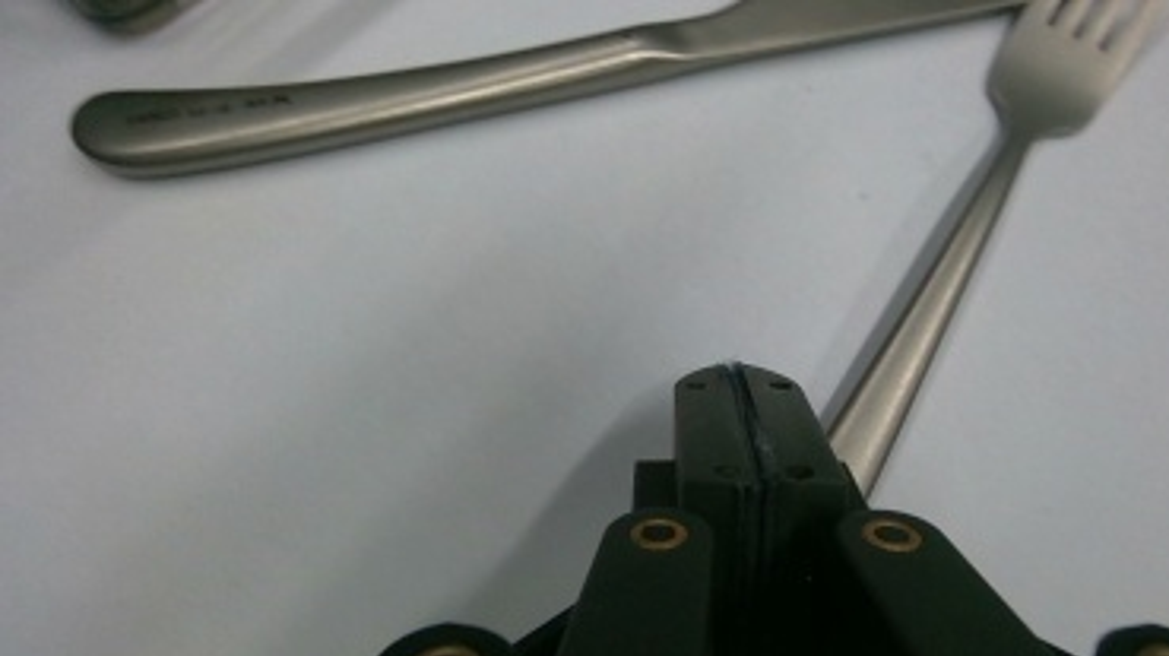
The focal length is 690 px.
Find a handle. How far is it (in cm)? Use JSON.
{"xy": [150, 134], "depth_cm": 13.2}
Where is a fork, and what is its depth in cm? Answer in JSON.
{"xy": [1069, 49], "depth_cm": 14.7}
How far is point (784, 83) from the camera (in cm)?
14.3
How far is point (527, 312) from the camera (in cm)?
12.5
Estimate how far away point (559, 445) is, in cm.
11.7
